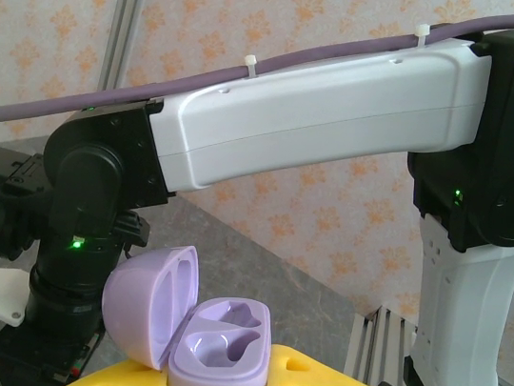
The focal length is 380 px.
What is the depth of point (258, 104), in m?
0.201
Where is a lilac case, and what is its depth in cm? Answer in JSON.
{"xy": [212, 345], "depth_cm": 8.3}
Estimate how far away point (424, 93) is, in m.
0.198
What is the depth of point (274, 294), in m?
0.623
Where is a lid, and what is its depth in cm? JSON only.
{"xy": [151, 290], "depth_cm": 7.0}
